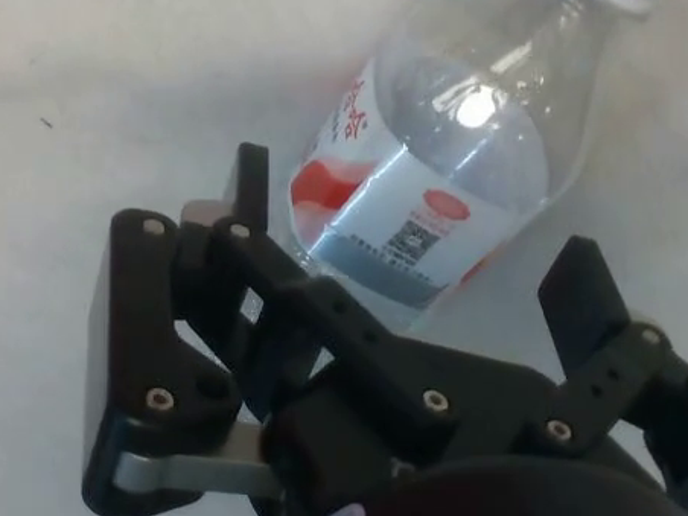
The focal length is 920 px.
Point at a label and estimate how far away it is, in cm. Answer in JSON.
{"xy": [379, 216], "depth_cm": 26.0}
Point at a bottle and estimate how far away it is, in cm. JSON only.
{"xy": [457, 134], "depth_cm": 24.1}
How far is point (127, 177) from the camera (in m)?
0.342
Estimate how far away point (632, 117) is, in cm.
29.7
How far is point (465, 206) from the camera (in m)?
0.252
